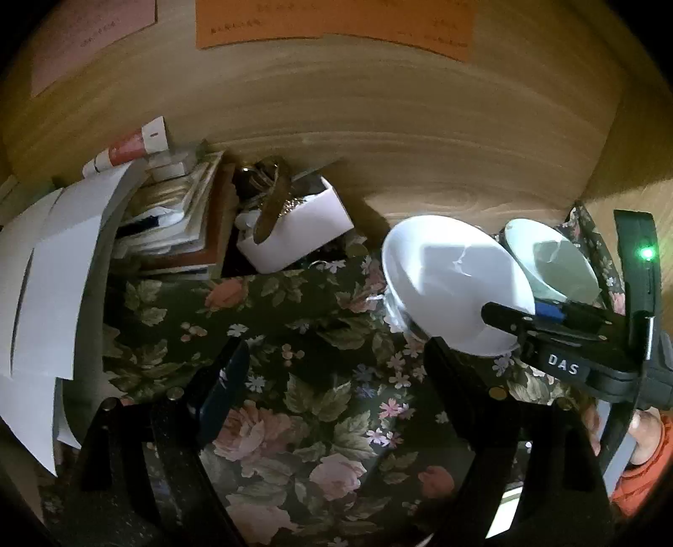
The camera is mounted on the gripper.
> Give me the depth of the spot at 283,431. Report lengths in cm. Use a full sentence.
Seen from the camera, the spot at 283,431 lies at a depth of 14.9cm.
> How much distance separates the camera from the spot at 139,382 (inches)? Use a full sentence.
The range from the camera to the spot at 139,382 is 4.6in.
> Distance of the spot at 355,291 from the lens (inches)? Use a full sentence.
The camera sees the spot at 355,291 at a depth of 7.4in.
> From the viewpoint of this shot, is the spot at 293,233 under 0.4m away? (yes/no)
yes
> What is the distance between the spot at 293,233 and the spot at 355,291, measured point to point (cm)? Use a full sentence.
The estimated distance from the spot at 355,291 to the spot at 293,233 is 6.3cm.
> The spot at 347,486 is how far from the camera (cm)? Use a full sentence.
In this image, the depth of the spot at 347,486 is roughly 12.6cm.
